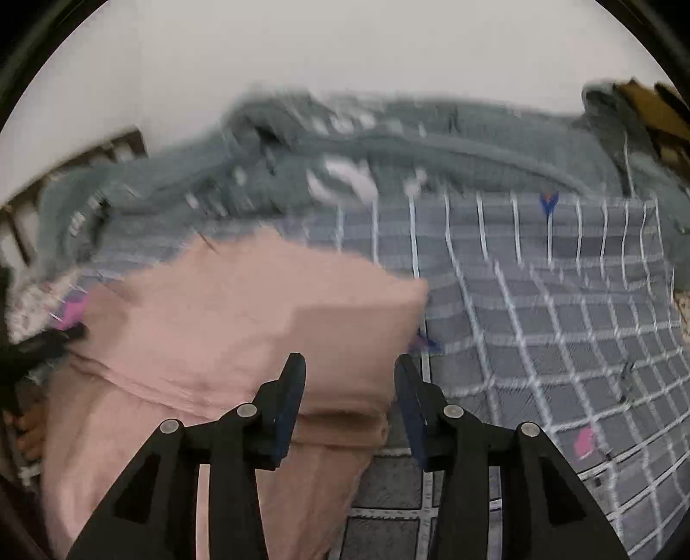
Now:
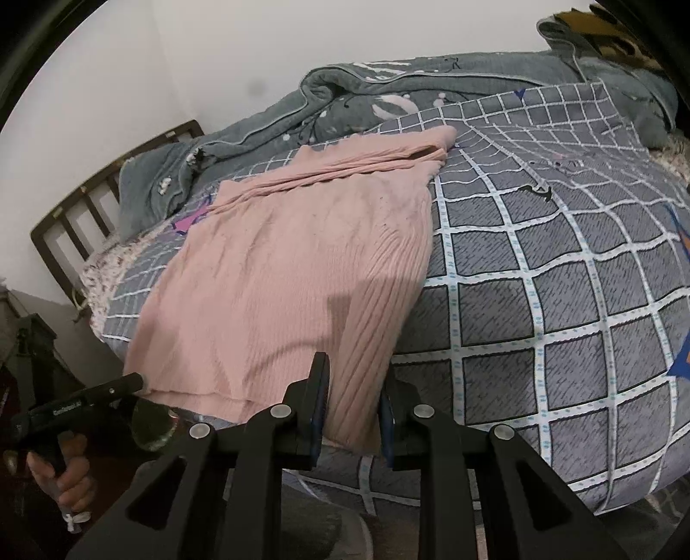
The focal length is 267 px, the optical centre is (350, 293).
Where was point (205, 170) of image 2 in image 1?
[112, 221]
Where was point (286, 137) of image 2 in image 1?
[193, 203]
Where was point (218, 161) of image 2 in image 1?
[124, 214]
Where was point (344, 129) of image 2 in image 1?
[264, 204]
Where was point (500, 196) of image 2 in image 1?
out of view
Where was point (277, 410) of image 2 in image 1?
on the gripper
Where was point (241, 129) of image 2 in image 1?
[154, 173]
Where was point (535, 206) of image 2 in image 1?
out of view
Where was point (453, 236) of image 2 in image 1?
out of view
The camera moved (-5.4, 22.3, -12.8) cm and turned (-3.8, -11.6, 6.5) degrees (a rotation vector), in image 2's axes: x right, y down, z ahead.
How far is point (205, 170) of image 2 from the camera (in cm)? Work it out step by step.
In image 1: (112, 221)
Lens distortion: too large to triangulate
Depth by eye ≈ 63.7 cm
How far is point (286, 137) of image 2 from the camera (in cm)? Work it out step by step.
In image 1: (193, 203)
Lens distortion: too large to triangulate
Depth by eye ≈ 55.7 cm
